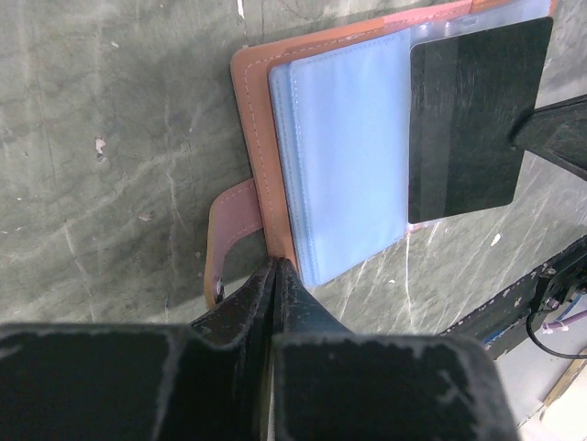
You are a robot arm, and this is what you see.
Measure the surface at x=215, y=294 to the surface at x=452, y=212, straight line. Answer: 0.123 metres
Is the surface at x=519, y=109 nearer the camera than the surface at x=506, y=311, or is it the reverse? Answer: the surface at x=519, y=109
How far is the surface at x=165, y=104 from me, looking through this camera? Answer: 0.104 metres
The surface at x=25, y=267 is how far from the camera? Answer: 0.104 metres
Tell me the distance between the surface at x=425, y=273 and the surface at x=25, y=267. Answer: 0.205 metres
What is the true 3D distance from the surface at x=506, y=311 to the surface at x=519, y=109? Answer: 0.256 metres
